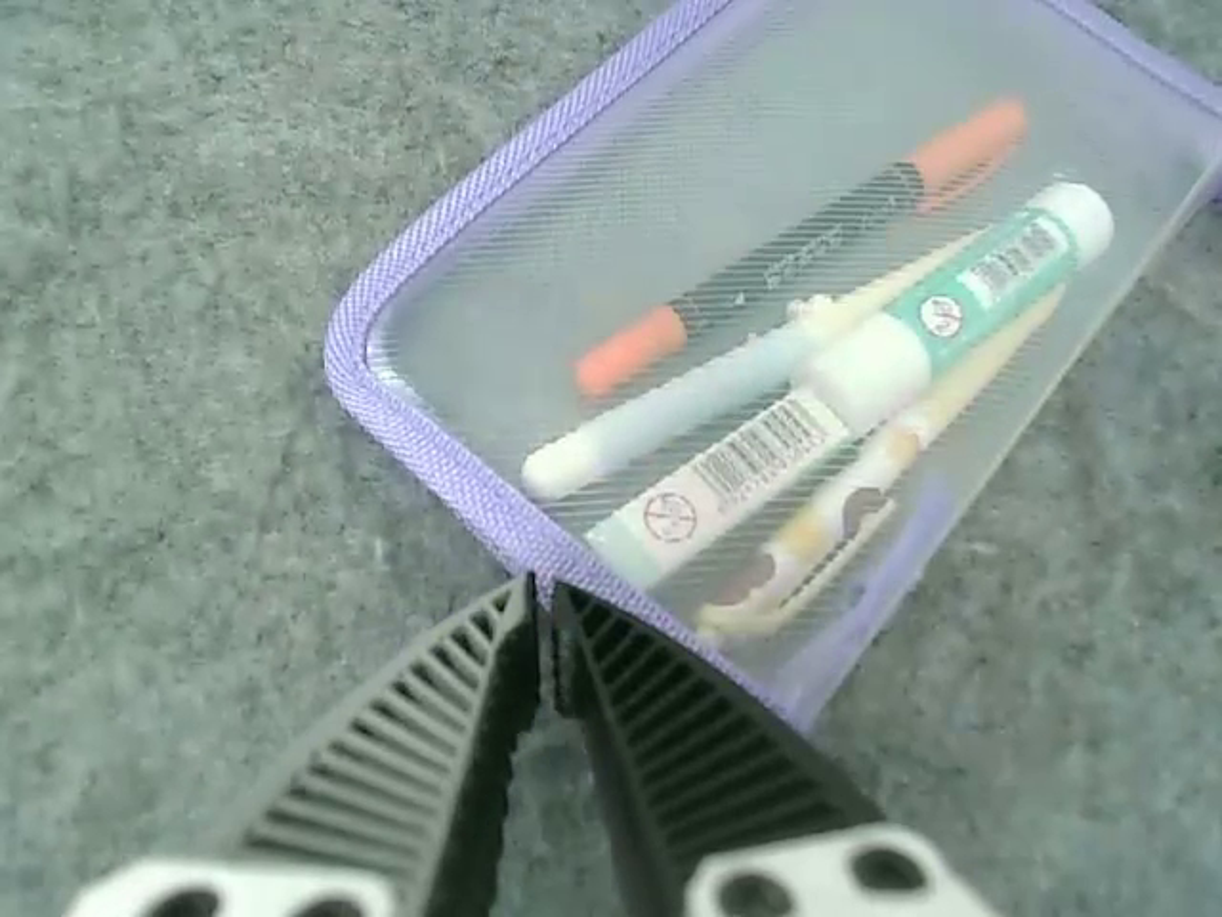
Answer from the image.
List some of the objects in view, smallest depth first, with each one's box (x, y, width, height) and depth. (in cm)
yellow patterned pen: [697, 287, 367, 349], 17.5 cm
light blue pen: [521, 233, 459, 268], 17.8 cm
green glue stick: [794, 183, 319, 253], 19.4 cm
orange black marker: [575, 99, 452, 298], 22.2 cm

